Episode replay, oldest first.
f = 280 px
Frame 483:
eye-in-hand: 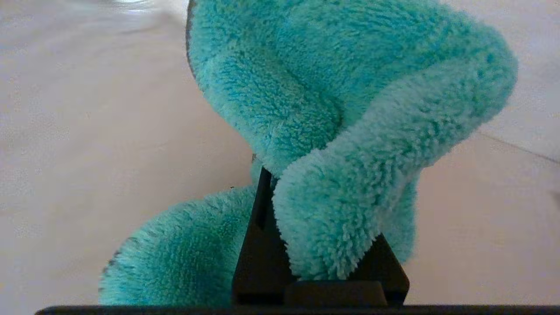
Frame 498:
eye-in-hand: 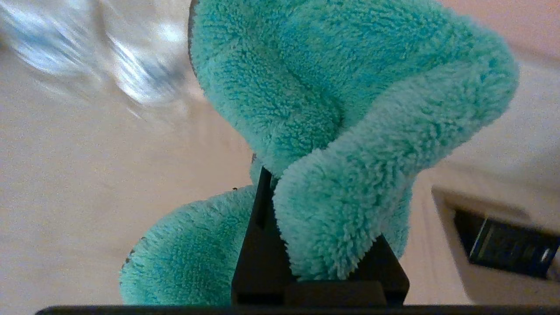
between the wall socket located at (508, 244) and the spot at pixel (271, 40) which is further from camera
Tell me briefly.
Probably the wall socket located at (508, 244).

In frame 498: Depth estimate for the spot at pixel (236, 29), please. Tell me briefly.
About 8.9 cm.

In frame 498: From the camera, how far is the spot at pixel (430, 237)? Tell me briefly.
Maybe 27.8 cm.

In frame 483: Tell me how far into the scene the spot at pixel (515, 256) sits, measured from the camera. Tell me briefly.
Approximately 18.7 cm.

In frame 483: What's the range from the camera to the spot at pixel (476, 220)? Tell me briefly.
Its depth is about 19.4 cm.

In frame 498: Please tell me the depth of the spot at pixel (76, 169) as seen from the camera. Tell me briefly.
About 23.0 cm from the camera.

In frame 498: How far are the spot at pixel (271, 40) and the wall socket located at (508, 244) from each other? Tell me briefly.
I get 32.2 cm.

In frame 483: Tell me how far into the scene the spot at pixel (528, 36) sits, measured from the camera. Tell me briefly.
The spot at pixel (528, 36) sits about 19.3 cm away.

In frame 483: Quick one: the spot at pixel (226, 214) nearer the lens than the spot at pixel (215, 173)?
Yes.

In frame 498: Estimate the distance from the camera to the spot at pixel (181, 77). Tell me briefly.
I'd estimate 26.7 cm.

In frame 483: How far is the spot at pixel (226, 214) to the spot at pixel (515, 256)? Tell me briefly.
Just about 19.8 cm.

